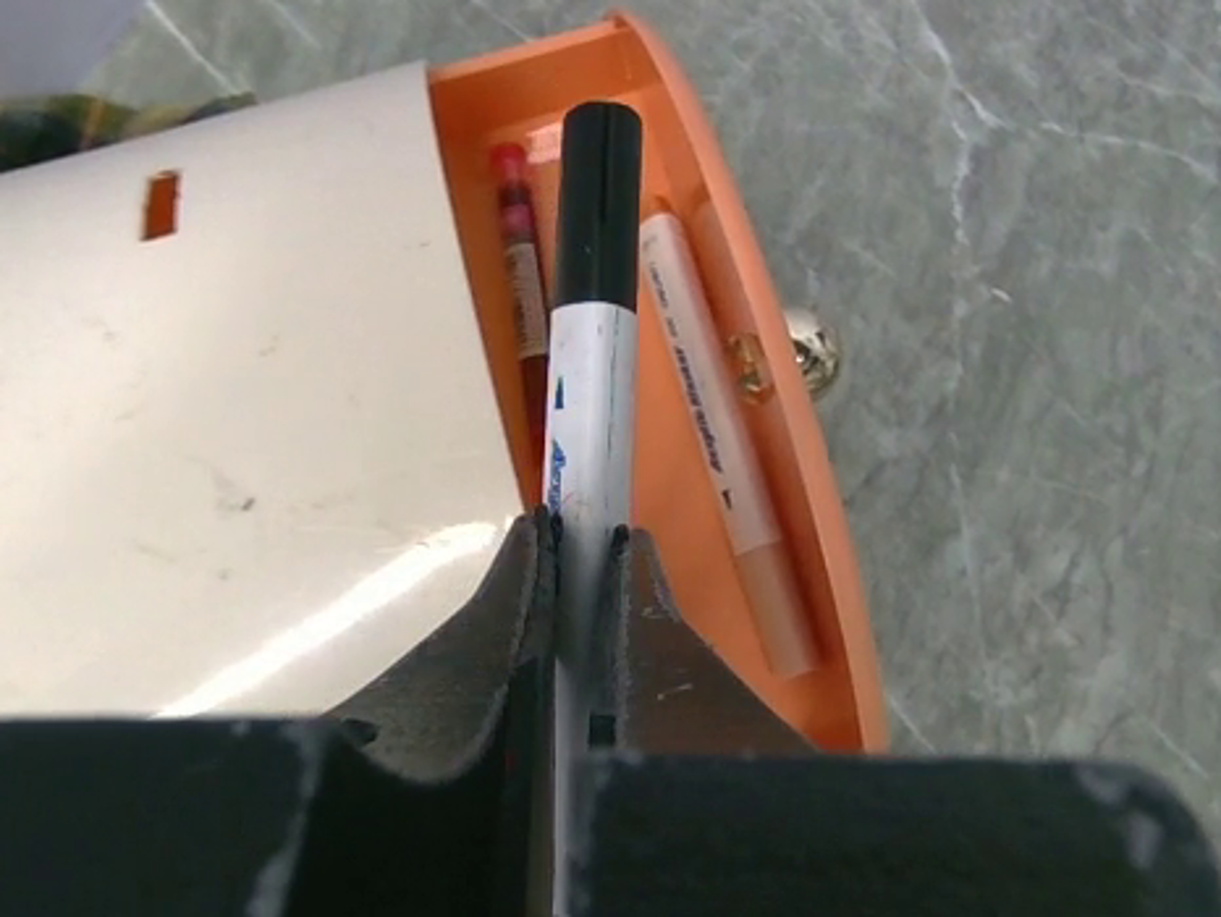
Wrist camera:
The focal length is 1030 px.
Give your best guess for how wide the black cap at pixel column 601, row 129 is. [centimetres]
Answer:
1.2 cm
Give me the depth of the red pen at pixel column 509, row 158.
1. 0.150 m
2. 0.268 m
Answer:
2.
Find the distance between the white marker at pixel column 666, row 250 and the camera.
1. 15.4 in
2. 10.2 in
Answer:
2.
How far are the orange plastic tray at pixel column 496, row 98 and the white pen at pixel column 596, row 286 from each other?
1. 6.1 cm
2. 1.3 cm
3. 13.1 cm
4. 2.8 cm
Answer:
3.
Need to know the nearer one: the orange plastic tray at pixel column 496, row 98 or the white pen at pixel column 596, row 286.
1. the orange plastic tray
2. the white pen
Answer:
2.
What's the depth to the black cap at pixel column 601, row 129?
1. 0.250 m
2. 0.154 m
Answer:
2.
